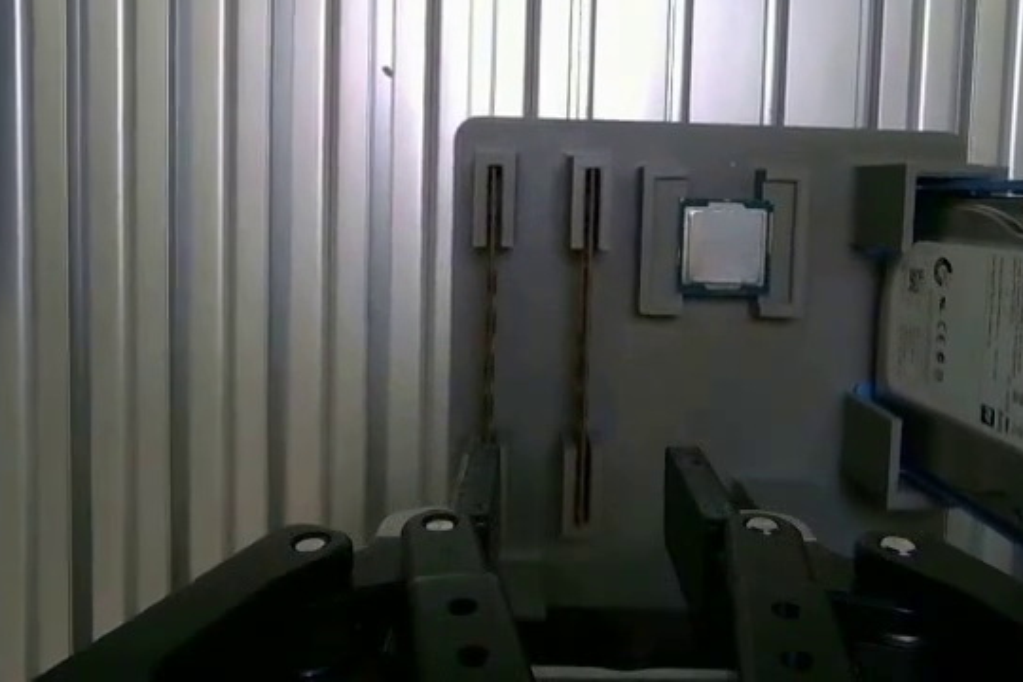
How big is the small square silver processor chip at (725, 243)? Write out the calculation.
Actual size ≈ 3.6 cm
Opposite edges: (725, 201), (725, 294)
Size in pixels = 294 − 201 = 93 px
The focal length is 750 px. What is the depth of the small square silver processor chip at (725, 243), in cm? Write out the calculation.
Distance from the camera = focal length × actual size / size in pixels = 750 × 3.6 / 93 = 29.0 cm
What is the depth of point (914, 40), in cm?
30.4
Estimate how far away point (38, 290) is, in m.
0.30
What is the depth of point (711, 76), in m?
0.30
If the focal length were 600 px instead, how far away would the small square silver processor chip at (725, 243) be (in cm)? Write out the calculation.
Distance from the camera = focal length × actual size / size in pixels = 600 × 3.6 / 93 = 23.2 cm
